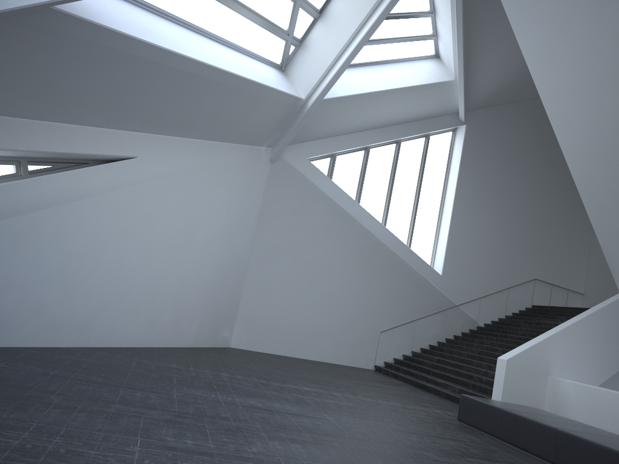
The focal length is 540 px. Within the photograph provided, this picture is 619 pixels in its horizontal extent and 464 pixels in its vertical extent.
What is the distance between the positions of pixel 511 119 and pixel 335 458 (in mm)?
19428

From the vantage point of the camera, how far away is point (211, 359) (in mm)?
11523

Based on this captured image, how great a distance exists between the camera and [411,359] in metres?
17.8

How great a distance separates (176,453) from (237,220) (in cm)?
1041

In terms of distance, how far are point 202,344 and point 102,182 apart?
228 inches

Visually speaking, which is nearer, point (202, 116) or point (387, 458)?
point (387, 458)

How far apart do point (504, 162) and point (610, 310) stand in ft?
27.7

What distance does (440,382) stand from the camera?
14360mm

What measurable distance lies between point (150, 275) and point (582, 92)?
9.86 metres

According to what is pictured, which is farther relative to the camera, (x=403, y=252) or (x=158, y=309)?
(x=403, y=252)

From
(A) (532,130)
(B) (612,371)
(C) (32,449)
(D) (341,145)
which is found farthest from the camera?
(A) (532,130)

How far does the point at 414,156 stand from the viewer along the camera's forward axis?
783 inches

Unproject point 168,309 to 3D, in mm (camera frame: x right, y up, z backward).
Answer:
(-3144, -1724, -11991)

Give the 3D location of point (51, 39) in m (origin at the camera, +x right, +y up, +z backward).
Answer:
(-3.41, 2.54, -7.06)

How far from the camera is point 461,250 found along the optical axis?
20117 mm

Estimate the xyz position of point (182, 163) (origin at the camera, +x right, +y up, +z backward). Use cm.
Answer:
(-278, 150, -1176)

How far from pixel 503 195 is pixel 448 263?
408cm

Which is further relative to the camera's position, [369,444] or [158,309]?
[158,309]

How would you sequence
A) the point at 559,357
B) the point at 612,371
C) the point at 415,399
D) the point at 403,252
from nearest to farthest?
the point at 415,399 < the point at 559,357 < the point at 612,371 < the point at 403,252

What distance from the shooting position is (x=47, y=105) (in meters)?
8.12

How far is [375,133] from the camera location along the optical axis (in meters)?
18.2

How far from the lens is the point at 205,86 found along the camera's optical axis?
10589 millimetres

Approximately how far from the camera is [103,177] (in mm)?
9451
